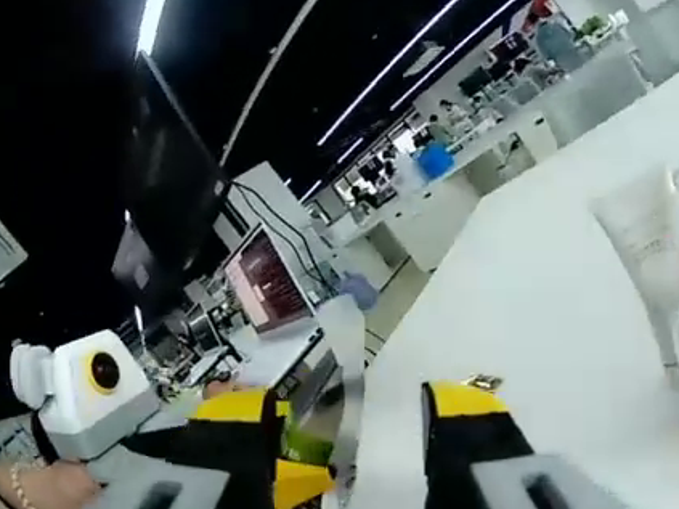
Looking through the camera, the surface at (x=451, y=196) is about two hundred sixty-five centimetres away.
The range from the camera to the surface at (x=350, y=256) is three hundred eighty-four centimetres.
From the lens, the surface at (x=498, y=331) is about forty-five centimetres away.
